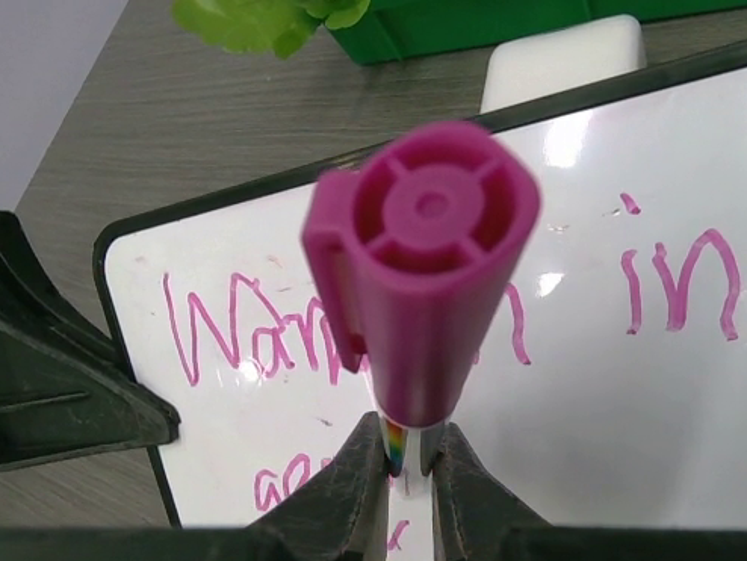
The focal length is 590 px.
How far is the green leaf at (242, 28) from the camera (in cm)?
32.2
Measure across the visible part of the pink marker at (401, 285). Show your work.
Actual span: about 1.9 cm
Opposite edges: (304, 244), (489, 323)
Span in the image = sqrt((489 - 304)^2 + (323 - 244)^2) = 201 px
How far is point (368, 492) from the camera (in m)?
0.094
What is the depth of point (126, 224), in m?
0.214
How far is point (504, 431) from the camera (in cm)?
17.3
